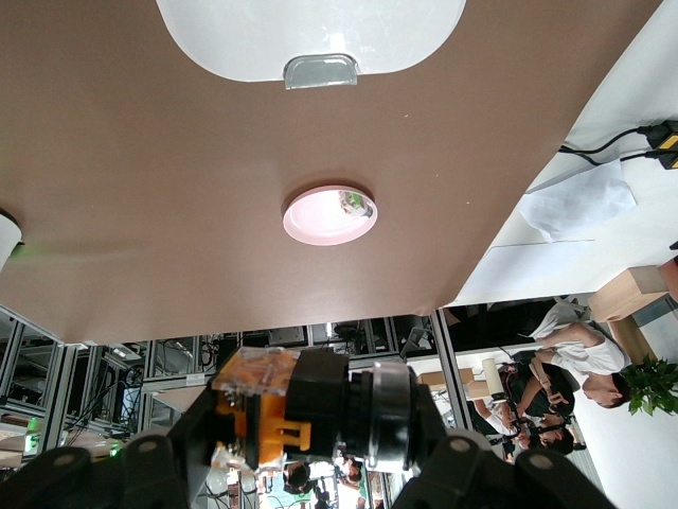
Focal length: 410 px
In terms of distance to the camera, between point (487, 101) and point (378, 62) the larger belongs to point (487, 101).
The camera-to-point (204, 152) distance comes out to 25 inches.
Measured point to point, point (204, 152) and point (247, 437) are 23 inches apart.
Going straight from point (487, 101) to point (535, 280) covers 33 inches.
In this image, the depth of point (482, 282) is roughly 49 inches.
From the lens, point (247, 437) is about 5 inches away.
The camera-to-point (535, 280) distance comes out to 50 inches.
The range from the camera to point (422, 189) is 30 inches.
